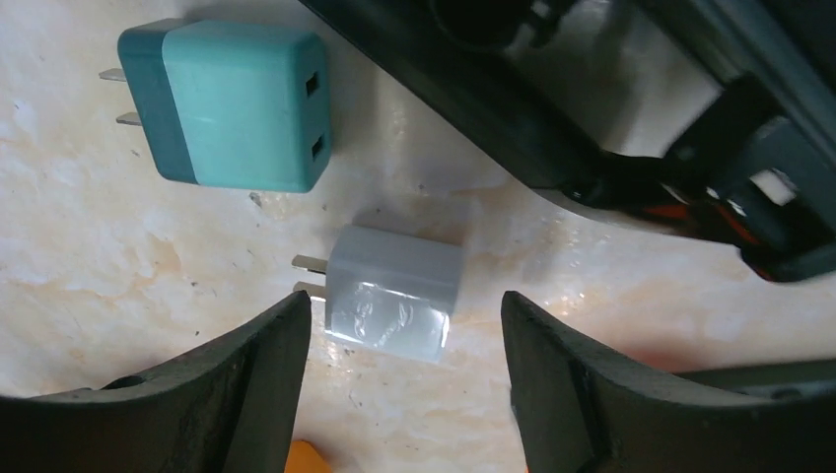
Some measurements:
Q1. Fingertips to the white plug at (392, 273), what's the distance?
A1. 1.9 centimetres

